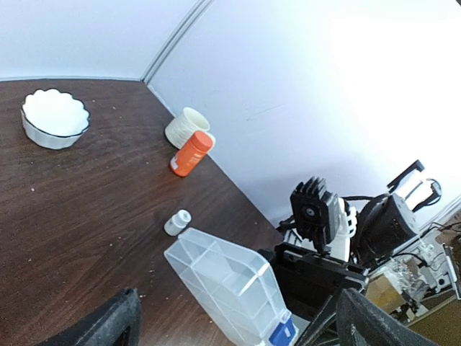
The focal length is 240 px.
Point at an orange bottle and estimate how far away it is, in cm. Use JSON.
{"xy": [199, 144], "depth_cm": 51.8}
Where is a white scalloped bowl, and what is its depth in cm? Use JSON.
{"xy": [55, 118], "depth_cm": 36.8}
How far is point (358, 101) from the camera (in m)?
0.605
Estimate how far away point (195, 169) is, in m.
0.635
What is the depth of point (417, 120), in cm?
55.3
